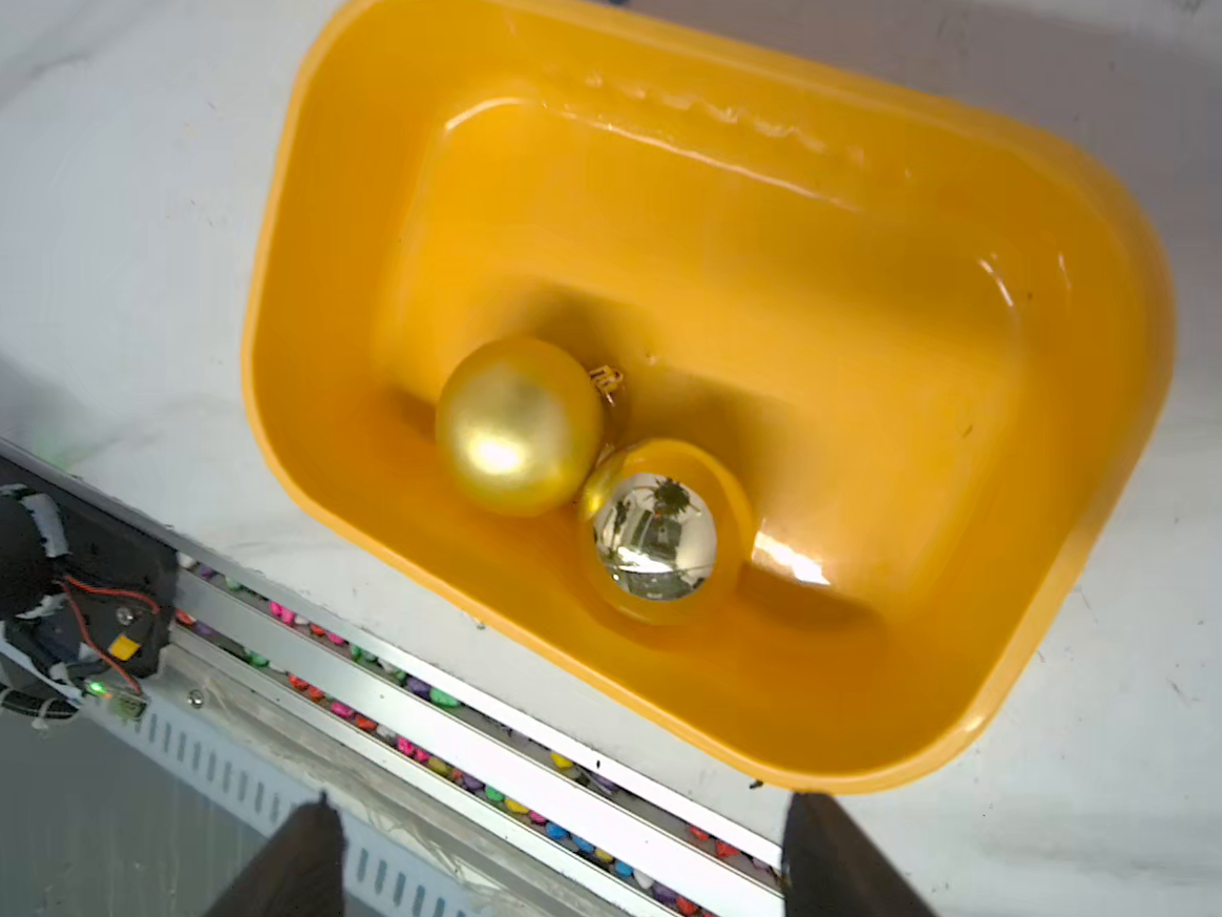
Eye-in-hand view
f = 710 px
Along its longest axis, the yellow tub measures 25.8 centimeters.
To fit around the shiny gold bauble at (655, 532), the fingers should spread 5.8 centimeters.
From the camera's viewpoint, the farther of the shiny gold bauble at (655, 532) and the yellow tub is the shiny gold bauble.
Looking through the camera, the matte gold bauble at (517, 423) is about 23.9 centimeters away.
